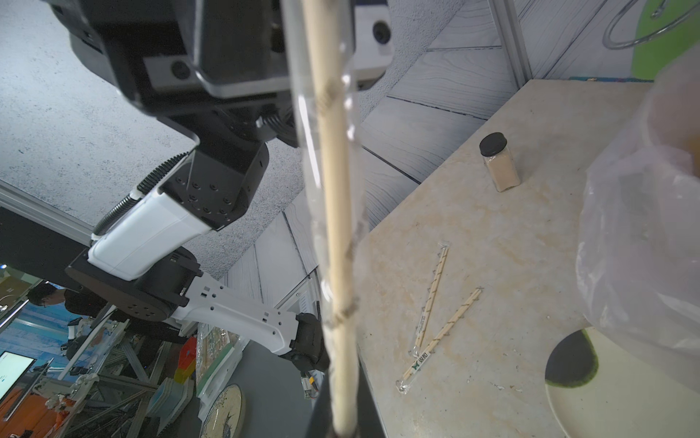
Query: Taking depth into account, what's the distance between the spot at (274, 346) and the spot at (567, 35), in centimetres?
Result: Around 80.4 cm.
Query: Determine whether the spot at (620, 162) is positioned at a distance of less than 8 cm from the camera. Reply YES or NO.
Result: NO.
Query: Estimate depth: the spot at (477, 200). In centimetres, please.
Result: Around 51.7 cm.
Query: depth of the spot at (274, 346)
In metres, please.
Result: Around 0.434 m.
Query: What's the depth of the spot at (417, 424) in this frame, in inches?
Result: Around 14.9 in.
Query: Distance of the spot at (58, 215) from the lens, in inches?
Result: Around 20.9 in.
